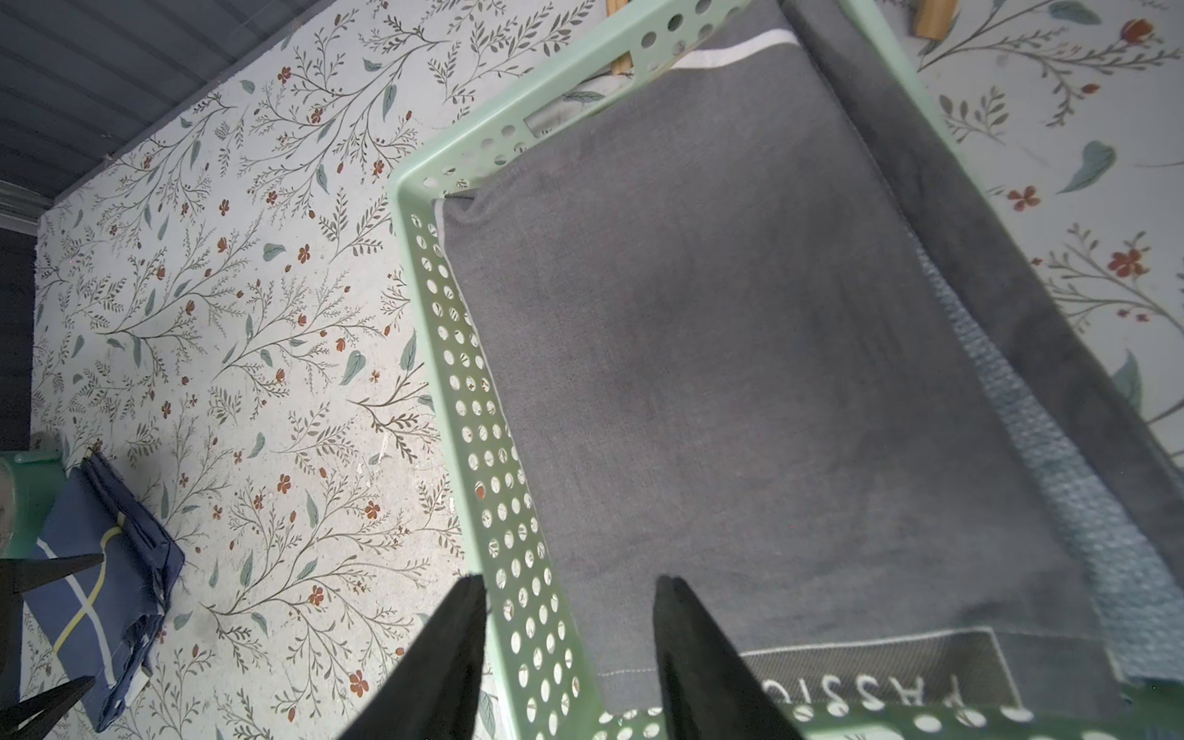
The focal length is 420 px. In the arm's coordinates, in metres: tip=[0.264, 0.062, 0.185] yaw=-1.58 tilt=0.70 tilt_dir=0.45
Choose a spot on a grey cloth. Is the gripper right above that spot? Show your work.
Grey cloth: pixel (737, 384)
Spot straight below the gripper: (658, 514)
Gap right in the image ≈ 0.037 m
Gap up in the image ≈ 0.056 m
Image right, in the arm's axes = (cos(yaw), sin(yaw)) = (cos(-1.58), sin(-1.58)) = (-0.009, -1.000)
Image up, in the arm's axes = (-sin(yaw), cos(yaw)) = (1.000, -0.009)
Move = gap right × image right + gap up × image up = 0.037 × (-0.009, -1.000) + 0.056 × (1.000, -0.009) = (0.056, -0.038) m
Goal = tip + move = (0.264, 0.062) + (0.056, -0.038) = (0.320, 0.024) m
Length of the move = √(0.056² + (-0.038)²) = 0.068 m
Lined up (within 0.02 m)? 0.068 ≥ 0.02, so no
